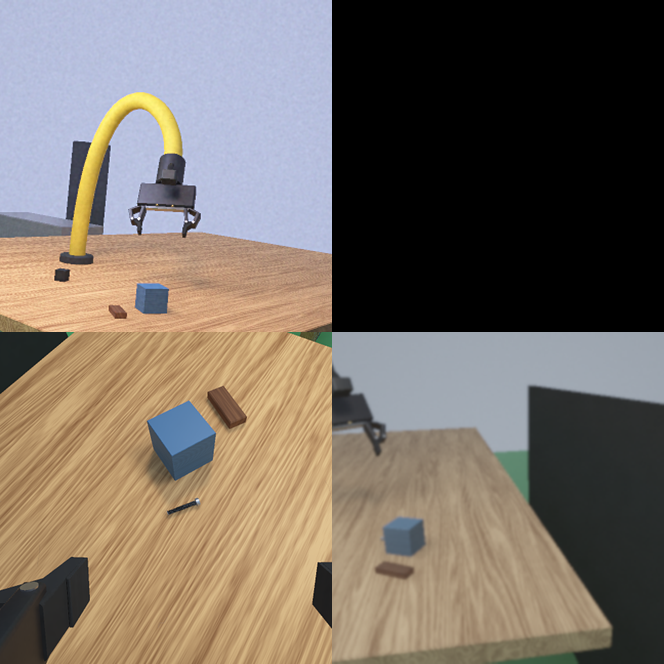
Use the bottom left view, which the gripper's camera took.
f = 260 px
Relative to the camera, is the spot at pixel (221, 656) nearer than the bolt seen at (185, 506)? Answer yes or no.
yes
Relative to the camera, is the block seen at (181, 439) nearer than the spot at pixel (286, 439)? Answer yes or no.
yes
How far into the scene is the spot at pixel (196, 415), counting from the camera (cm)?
24 centimeters from the camera.
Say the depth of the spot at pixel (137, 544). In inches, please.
10 inches.
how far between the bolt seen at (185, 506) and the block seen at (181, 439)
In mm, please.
approx 62 millimeters
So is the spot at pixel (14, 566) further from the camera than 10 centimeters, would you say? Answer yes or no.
yes
